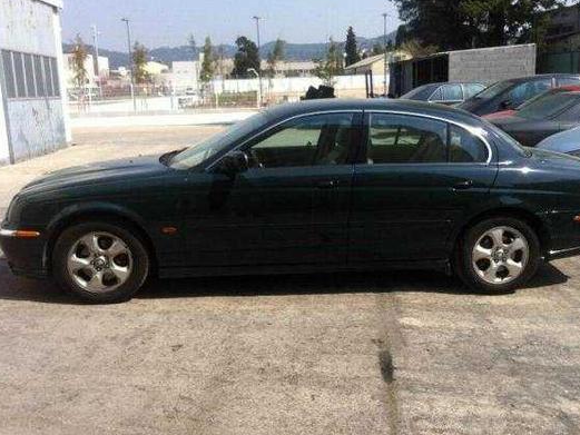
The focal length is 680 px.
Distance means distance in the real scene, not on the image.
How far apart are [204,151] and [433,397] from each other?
2758 millimetres

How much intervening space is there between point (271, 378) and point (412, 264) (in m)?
1.84

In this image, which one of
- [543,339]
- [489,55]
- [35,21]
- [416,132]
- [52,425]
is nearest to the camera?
[52,425]

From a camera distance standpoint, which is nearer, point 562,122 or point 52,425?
point 52,425

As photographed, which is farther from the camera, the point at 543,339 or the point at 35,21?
the point at 35,21

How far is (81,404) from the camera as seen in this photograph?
3.73 m

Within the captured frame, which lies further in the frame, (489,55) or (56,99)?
(489,55)

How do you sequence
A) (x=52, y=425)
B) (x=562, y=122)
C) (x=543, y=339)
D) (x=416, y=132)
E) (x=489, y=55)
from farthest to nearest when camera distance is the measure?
(x=489, y=55) → (x=562, y=122) → (x=416, y=132) → (x=543, y=339) → (x=52, y=425)

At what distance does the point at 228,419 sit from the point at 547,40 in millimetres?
35540

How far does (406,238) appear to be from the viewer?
524 cm

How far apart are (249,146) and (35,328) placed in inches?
80.7

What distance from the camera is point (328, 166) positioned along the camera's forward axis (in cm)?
519

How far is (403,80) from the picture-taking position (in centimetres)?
2985

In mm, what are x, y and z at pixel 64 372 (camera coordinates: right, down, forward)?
(-1372, 940, 4147)

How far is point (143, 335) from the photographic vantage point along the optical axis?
4.69 meters

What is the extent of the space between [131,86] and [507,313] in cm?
4213

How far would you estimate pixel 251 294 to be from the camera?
5478 millimetres

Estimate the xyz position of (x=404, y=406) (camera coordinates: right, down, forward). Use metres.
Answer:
(0.62, 1.02, 3.62)

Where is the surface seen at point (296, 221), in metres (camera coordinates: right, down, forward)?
(0.05, 0.03, 5.14)

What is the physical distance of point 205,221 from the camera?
202 inches

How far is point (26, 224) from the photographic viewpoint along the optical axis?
204 inches

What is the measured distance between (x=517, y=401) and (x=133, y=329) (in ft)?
8.56

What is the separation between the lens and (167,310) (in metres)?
5.15
